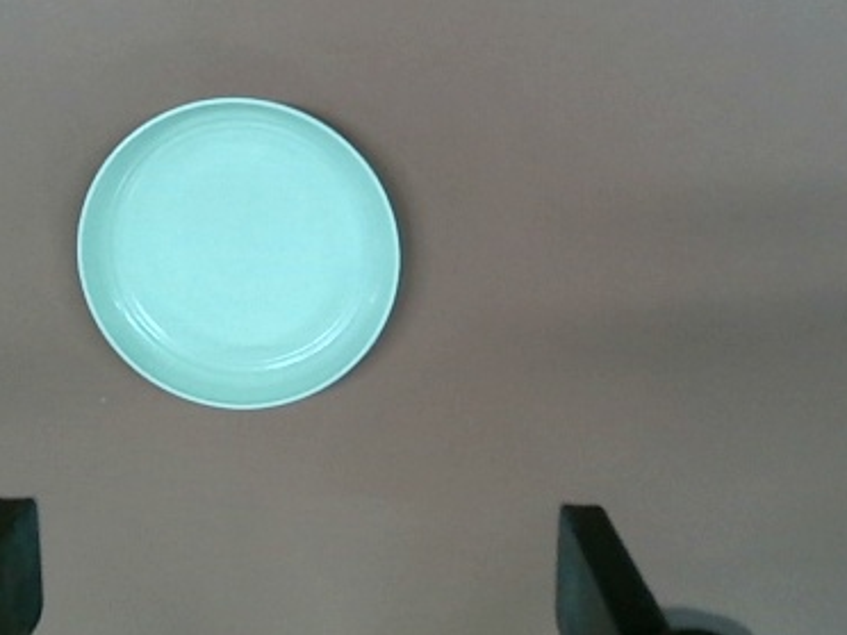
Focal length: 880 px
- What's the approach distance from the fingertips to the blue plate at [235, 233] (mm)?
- 399 millimetres.
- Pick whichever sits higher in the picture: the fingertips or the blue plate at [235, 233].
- The blue plate at [235, 233].
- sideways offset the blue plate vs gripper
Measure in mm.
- Left by 68 millimetres.
